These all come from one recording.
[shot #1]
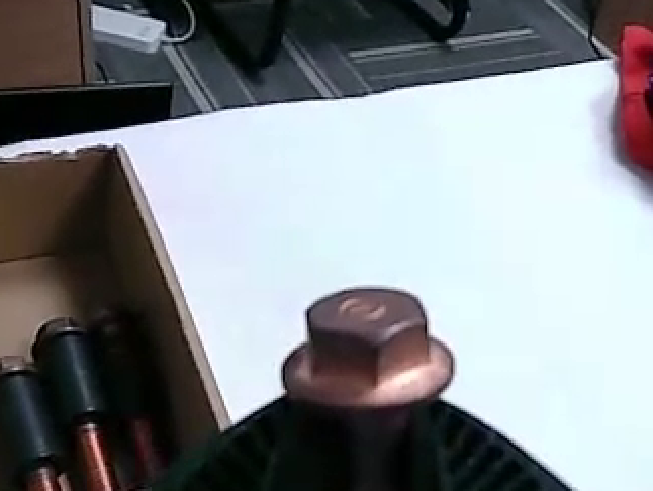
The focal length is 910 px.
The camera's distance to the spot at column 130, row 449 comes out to 36.4 cm.
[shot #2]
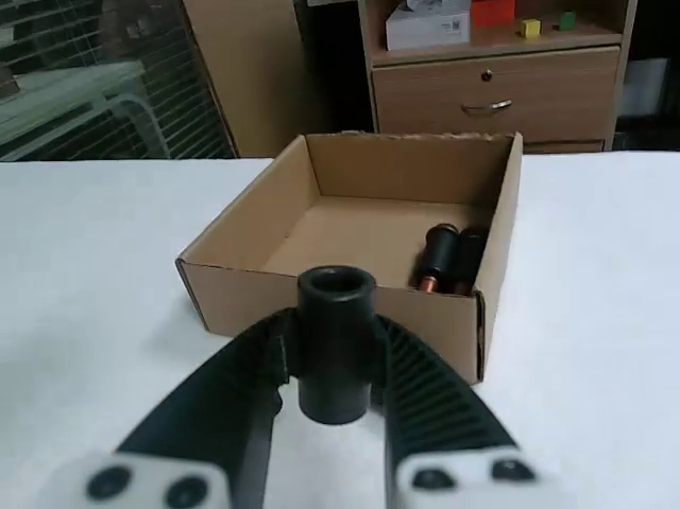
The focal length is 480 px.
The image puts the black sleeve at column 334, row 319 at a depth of 12.4 cm.
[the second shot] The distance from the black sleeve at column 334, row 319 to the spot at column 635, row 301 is 24.0 cm.
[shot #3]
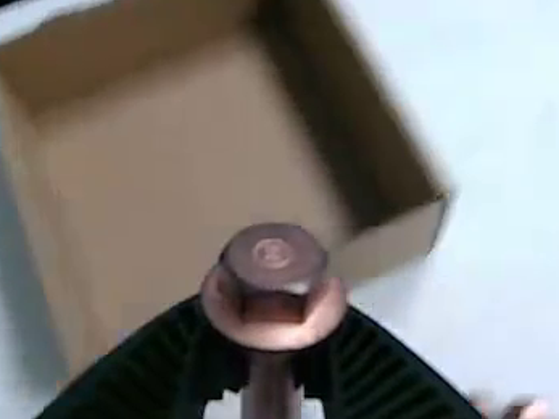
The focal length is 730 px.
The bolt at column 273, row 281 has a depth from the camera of 11.7 cm.
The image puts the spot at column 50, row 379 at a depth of 33.3 cm.
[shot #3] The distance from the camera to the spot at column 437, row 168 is 31.1 cm.
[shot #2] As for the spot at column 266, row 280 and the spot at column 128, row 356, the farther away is the spot at column 128, row 356.
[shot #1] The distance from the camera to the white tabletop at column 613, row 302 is 42.1 cm.
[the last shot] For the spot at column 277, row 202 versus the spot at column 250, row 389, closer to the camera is the spot at column 250, row 389.
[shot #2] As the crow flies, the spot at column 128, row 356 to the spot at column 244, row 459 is 26.5 cm.
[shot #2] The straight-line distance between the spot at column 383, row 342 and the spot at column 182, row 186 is 44.6 cm.
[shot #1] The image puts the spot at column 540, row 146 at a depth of 51.2 cm.
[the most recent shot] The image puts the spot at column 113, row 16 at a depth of 38.2 cm.
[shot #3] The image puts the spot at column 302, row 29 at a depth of 39.8 cm.
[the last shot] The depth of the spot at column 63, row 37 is 38.1 cm.
